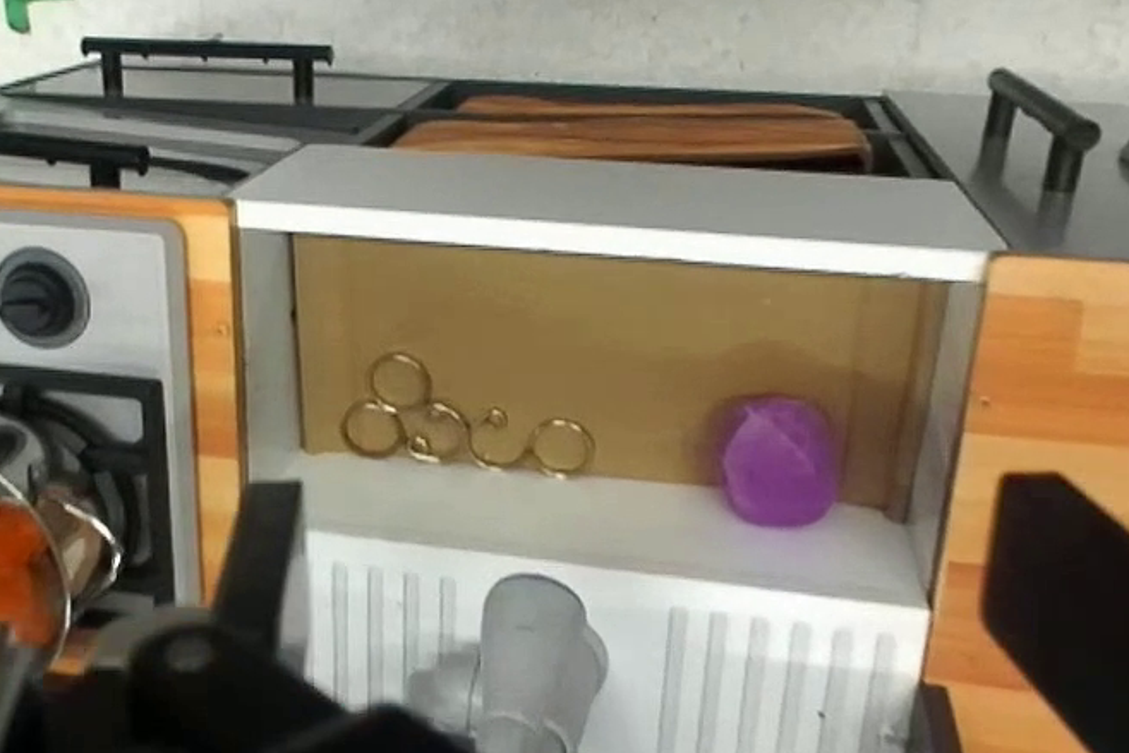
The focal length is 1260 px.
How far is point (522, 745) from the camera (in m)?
0.510
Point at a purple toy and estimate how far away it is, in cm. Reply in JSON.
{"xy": [779, 460], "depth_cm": 62.0}
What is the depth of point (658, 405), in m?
0.669
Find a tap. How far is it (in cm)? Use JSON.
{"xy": [536, 662], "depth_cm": 55.8}
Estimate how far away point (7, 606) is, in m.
0.588
